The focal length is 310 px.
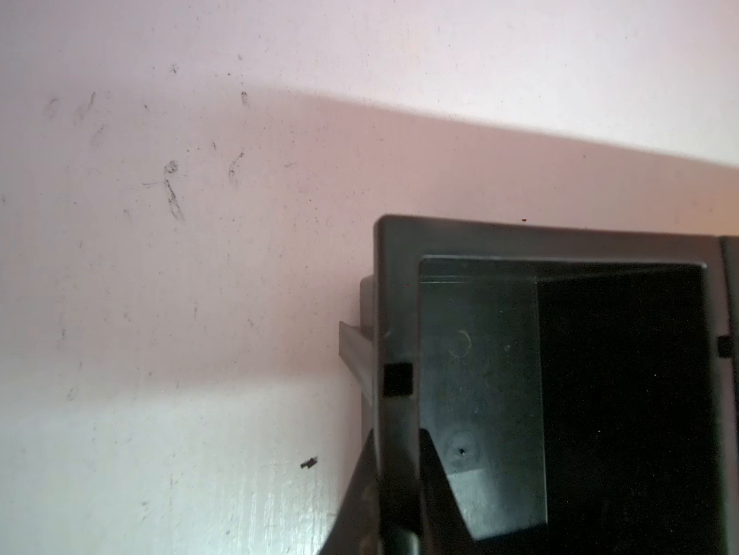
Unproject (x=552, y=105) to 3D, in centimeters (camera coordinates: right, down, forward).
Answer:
(11.1, -9.7, 17.7)

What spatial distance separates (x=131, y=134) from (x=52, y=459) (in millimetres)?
118

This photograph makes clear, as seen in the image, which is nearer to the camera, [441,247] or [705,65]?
[441,247]

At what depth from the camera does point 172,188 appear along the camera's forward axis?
13.6 centimetres

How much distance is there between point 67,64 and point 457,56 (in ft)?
0.573

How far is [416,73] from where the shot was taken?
0.528 ft

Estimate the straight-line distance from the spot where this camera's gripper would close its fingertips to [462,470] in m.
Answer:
0.080

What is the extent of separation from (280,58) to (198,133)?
0.050 m

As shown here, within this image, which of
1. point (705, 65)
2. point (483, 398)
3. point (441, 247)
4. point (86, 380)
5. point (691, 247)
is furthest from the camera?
point (705, 65)

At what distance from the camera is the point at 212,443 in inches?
5.25

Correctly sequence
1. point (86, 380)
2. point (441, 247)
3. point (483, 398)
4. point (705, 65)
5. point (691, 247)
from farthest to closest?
point (705, 65) > point (483, 398) > point (86, 380) > point (691, 247) > point (441, 247)

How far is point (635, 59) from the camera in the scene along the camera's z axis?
0.638ft

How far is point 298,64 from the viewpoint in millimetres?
149

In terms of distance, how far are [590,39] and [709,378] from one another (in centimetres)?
20.0

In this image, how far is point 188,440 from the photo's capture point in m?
0.132

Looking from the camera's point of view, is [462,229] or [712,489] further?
[712,489]

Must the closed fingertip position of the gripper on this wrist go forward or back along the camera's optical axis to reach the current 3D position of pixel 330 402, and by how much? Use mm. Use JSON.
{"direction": "forward", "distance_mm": 49}

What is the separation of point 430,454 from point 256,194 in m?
0.119

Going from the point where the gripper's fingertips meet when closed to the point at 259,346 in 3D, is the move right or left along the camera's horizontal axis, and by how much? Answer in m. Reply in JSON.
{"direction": "left", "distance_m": 0.054}

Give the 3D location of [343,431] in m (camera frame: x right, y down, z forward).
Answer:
(-0.011, 0.066, 0.144)

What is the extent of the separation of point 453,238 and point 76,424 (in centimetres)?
15.0

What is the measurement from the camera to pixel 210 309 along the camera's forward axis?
0.136m

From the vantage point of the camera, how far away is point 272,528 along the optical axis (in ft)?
0.447

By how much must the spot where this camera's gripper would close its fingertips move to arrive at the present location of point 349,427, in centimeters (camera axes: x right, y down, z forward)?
(-1.6, 1.5, 5.1)

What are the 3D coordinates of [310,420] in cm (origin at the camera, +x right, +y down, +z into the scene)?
(-2.5, 5.9, 14.2)

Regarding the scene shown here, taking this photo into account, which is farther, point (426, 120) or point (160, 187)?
point (426, 120)

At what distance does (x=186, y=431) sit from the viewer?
0.132 metres
